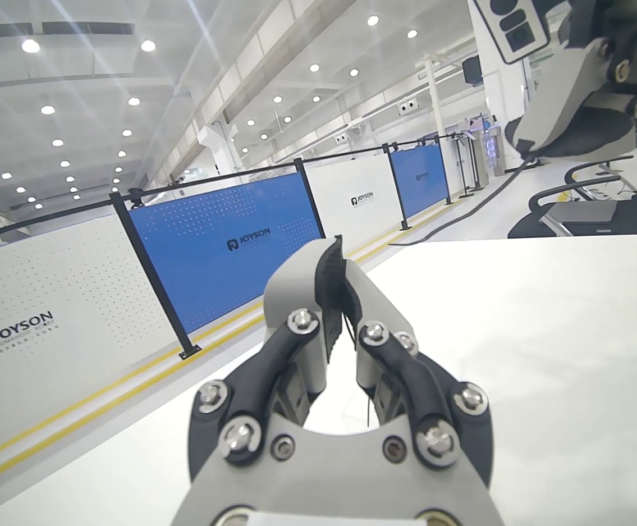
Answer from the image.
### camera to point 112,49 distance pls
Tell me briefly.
Along the camera's viewing axis, point 112,49 is 3.39 metres out.

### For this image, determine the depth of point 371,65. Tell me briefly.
The camera is separated from point 371,65 by 4.86 metres.

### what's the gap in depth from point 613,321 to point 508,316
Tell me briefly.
The range offset of point 508,316 beyond point 613,321 is 0.08 metres.

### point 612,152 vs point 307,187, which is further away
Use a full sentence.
Of point 612,152 and point 307,187, the more distant from the viewpoint is point 307,187.

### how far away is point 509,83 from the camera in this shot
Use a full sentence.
As far as I can tell, point 509,83 is 3.37 metres from the camera.

